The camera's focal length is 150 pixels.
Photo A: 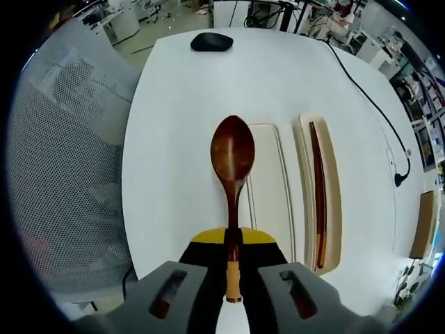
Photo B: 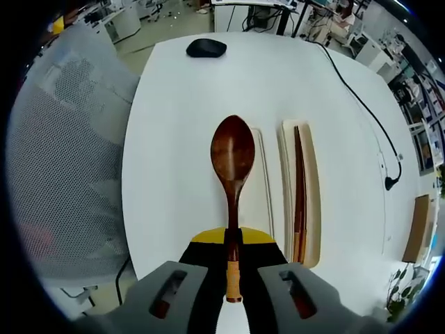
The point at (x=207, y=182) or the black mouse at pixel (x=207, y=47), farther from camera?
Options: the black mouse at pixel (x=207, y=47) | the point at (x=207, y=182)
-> the black mouse at pixel (x=207, y=47)
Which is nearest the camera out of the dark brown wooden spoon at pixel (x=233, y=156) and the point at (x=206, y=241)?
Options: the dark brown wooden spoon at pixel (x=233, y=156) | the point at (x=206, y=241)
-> the point at (x=206, y=241)
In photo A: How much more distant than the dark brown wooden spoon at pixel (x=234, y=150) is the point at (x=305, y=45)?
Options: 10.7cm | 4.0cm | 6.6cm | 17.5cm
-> 17.5cm
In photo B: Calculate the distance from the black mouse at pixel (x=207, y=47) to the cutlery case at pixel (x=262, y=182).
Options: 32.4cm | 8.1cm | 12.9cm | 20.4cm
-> 32.4cm
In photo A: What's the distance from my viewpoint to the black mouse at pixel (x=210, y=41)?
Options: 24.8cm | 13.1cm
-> 24.8cm
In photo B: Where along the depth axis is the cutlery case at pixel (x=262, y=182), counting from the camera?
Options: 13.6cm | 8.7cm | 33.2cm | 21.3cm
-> 21.3cm
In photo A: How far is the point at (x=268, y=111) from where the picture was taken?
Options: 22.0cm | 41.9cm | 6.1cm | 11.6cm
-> 22.0cm
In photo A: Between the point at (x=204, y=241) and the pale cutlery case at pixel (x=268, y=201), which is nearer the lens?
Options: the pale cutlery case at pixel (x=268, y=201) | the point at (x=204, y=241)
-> the point at (x=204, y=241)
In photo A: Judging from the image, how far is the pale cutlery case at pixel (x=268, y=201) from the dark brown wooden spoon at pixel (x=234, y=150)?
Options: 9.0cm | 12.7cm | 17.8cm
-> 9.0cm
